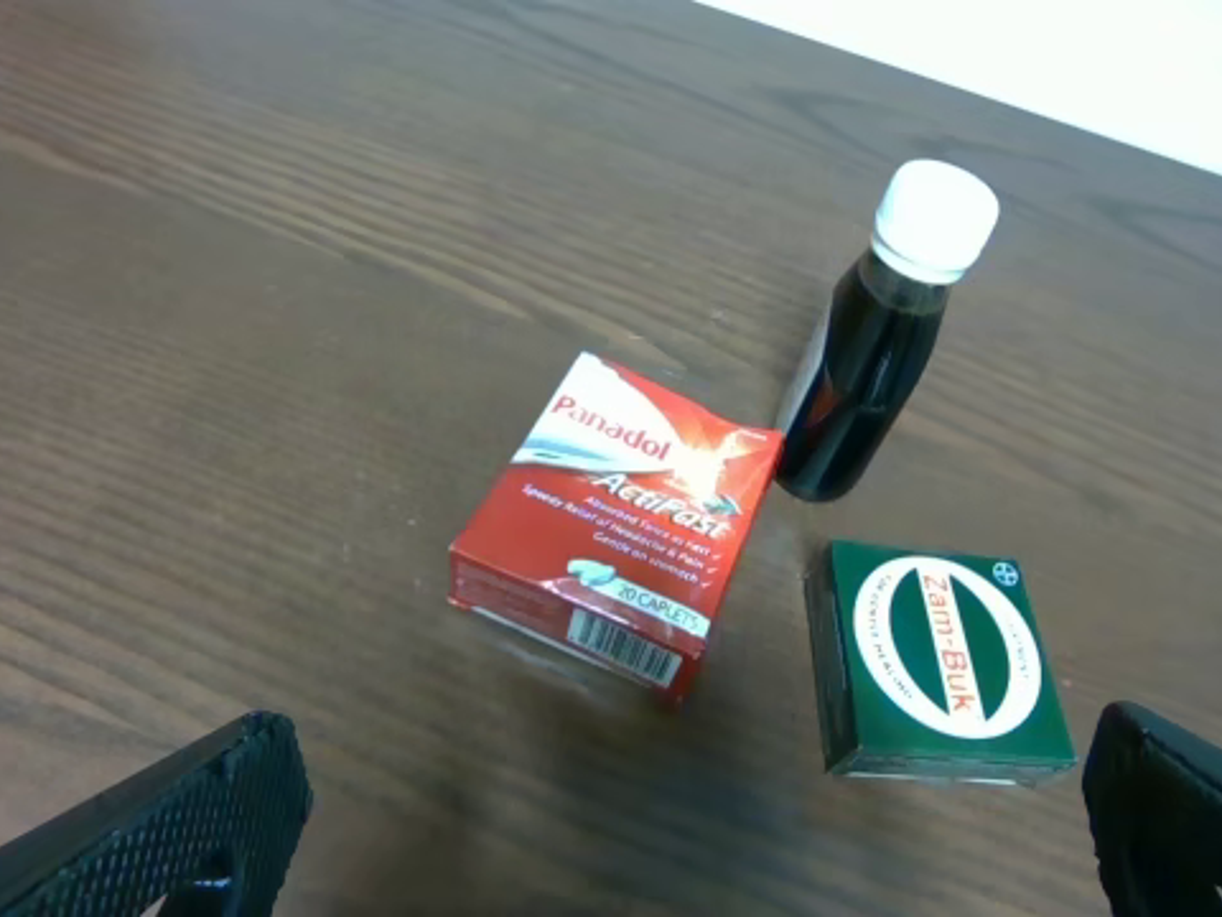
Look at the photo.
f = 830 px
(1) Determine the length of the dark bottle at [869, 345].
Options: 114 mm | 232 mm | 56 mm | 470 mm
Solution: 114 mm
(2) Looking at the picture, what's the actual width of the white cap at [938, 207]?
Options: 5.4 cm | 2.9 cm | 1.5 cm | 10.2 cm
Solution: 2.9 cm
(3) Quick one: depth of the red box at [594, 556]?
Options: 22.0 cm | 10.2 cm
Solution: 22.0 cm
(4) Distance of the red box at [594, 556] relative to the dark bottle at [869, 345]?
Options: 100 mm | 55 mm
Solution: 100 mm
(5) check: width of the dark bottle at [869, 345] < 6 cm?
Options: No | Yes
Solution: Yes
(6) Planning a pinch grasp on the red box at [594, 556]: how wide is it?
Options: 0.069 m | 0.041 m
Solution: 0.069 m
